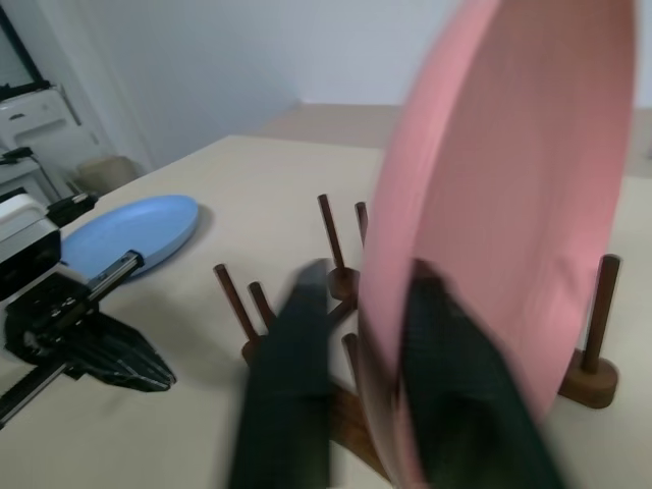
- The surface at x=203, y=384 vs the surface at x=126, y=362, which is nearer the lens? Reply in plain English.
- The surface at x=126, y=362 sits closer.
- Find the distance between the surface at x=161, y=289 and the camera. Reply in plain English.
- Close to 42.3 cm.
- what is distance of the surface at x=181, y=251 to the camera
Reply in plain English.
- It's roughly 48.5 cm from the lens.
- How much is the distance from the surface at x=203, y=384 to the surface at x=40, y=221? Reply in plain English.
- Around 15.8 cm.
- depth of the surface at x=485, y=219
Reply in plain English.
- 15.3 cm.
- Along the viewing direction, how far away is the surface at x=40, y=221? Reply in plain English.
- About 20.7 cm from the camera.
